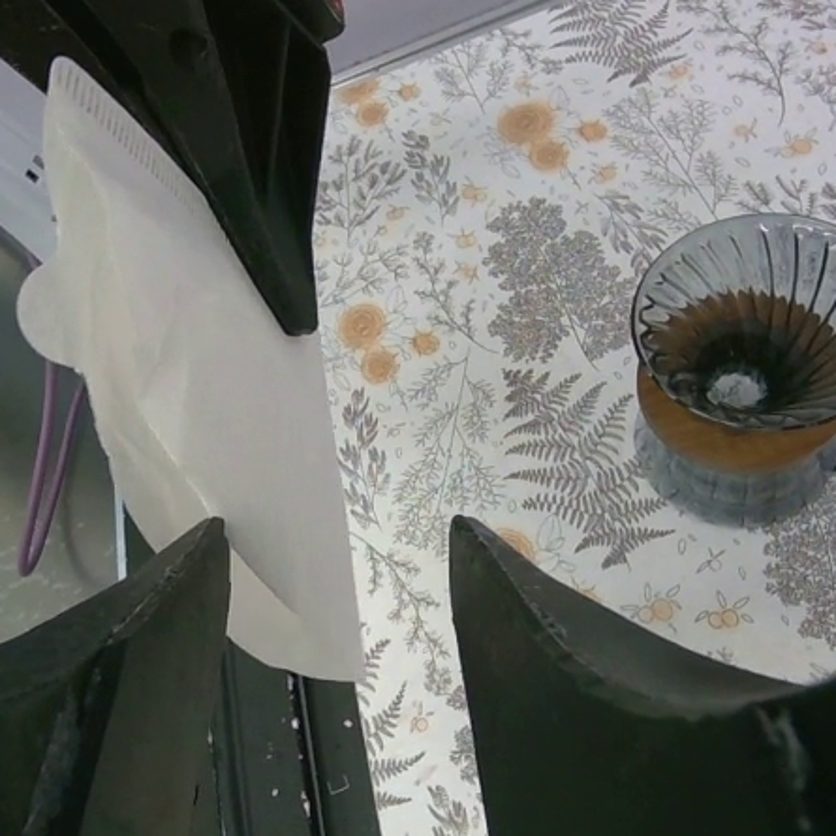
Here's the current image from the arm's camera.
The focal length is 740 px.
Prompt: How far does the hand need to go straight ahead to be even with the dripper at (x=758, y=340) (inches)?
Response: 7.8

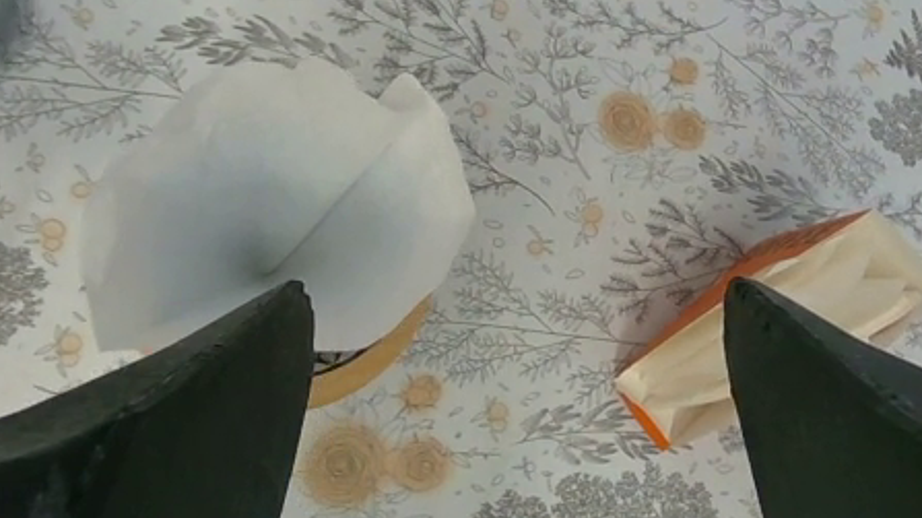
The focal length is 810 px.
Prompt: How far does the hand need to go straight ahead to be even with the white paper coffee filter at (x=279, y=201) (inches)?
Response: 4.0

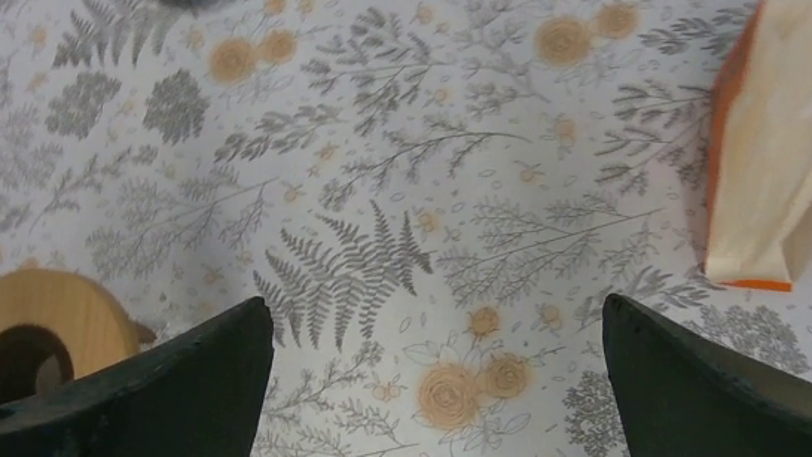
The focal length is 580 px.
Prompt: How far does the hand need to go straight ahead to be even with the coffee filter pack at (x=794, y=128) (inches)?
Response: 5.7

